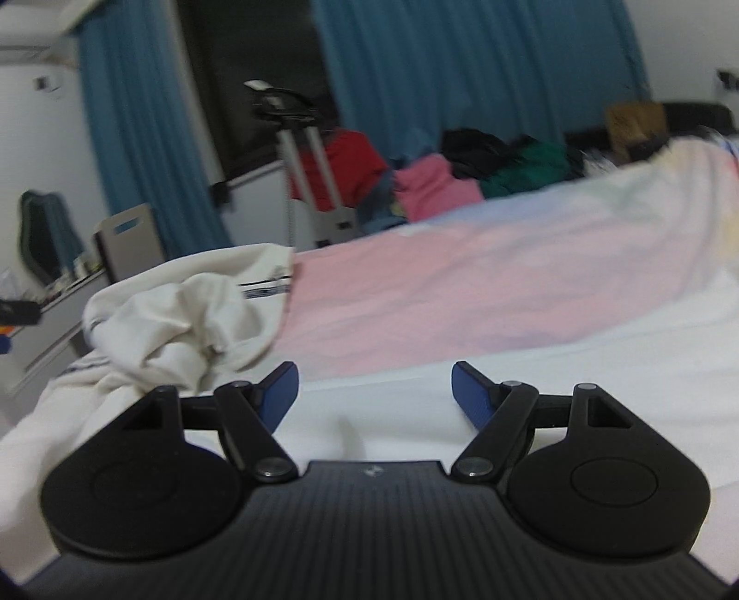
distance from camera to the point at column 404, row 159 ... 153.6cm
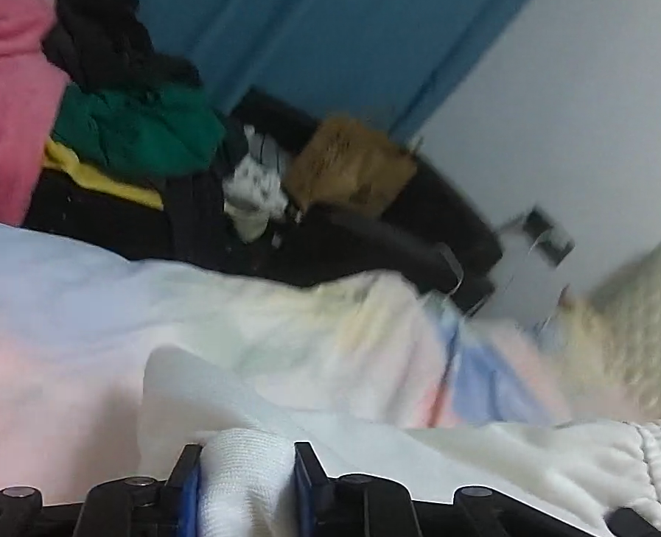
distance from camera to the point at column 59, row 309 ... 42.0cm
